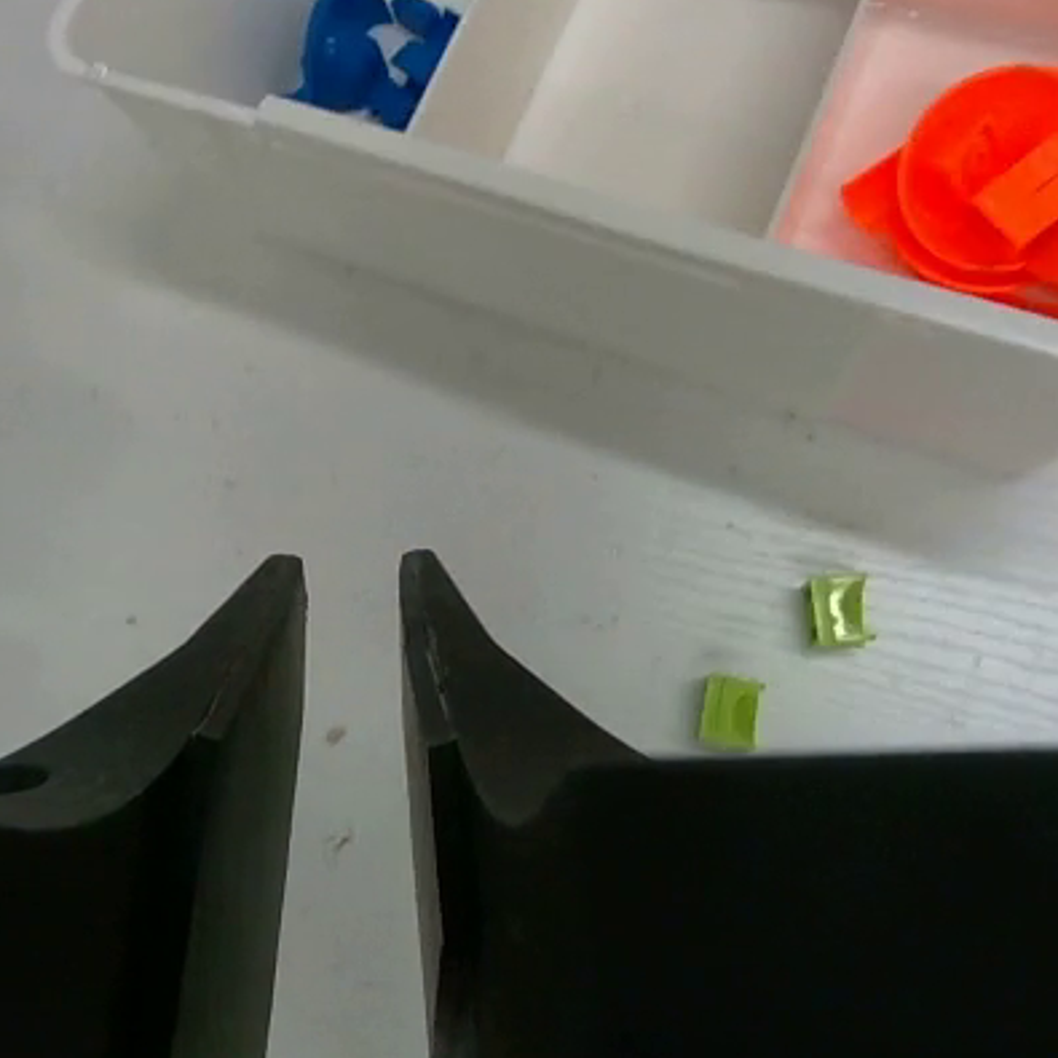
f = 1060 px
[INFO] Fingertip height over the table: 14.0cm
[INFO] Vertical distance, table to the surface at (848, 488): 0.0cm
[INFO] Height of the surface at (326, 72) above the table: 2.7cm
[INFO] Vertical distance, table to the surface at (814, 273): 9.5cm
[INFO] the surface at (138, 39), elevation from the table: 7.1cm
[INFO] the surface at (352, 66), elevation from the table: 2.0cm
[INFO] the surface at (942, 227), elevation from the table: 3.0cm
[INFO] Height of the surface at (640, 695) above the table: 0.0cm
